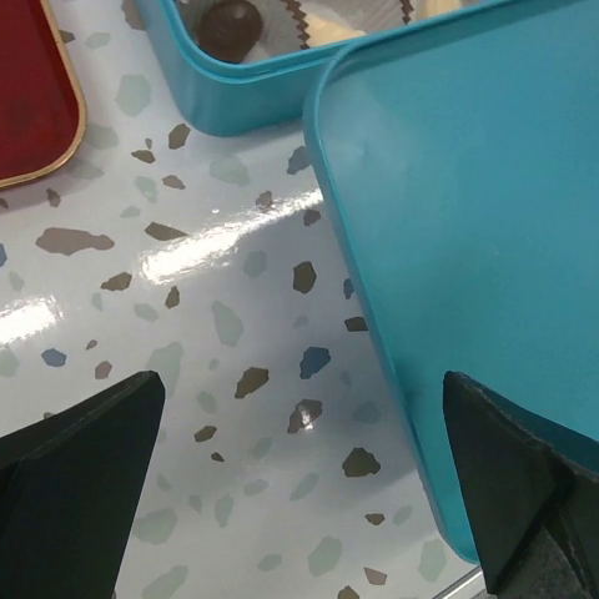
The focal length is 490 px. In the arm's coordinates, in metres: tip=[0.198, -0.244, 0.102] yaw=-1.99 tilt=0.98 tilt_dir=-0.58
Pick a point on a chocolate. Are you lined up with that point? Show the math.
Chocolate: at (232, 25)
Spot straight below the gripper: (262, 375)
Error right in the picture ≈ -0.021 m
Error up in the picture ≈ 0.162 m
Picture right, in the arm's axes = (cos(yaw), sin(yaw)) = (cos(-1.99), sin(-1.99)) = (-0.407, -0.913)
Picture up, in the arm's axes = (-sin(yaw), cos(yaw)) = (0.913, -0.407)
Move = error right × picture right + error up × picture up = -0.021 × (-0.407, -0.913) + 0.162 × (0.913, -0.407) = (0.156, -0.047) m
Target = tip + move = (0.198, -0.244) + (0.156, -0.047) = (0.354, -0.291) m
Length of the move = √(0.156² + (-0.047)²) = 0.163 m
Lined up (within 0.02 m)? 0.163 ≥ 0.02, so no
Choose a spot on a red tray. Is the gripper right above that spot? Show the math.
Red tray: at (1, 100)
Spot straight below the gripper: (262, 375)
Error right in the picture ≈ -0.118 m
Error up in the picture ≈ 0.118 m
Picture right, in the arm's axes = (cos(yaw), sin(yaw)) = (cos(-1.99), sin(-1.99)) = (-0.407, -0.913)
Picture up, in the arm's axes = (-sin(yaw), cos(yaw)) = (0.913, -0.407)
Move = error right × picture right + error up × picture up = -0.118 × (-0.407, -0.913) + 0.118 × (0.913, -0.407) = (0.156, 0.060) m
Target = tip + move = (0.198, -0.244) + (0.156, 0.060) = (0.354, -0.184) m
Length of the move = √(0.156² + 0.060²) = 0.167 m
Lined up (within 0.02 m)? 0.167 ≥ 0.02, so no
